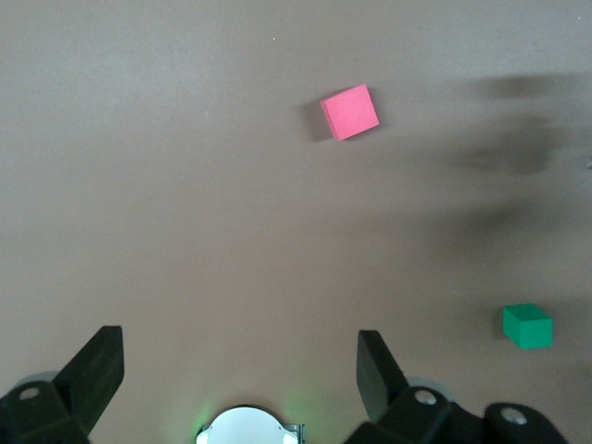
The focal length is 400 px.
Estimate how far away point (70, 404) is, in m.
0.115
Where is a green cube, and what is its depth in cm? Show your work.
Position in the image: (527, 326)
Edge pixels: (527, 303), (527, 349)
Apparent size = 349 - 303 = 46 px
True size ≈ 7.5 cm
Depth = focal length · true size / apparent size = 400 · 7.5 / 46 = 65.2 cm
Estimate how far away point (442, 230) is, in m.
0.640
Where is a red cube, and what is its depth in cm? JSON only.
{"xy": [350, 113], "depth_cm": 54.7}
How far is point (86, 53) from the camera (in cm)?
59.8
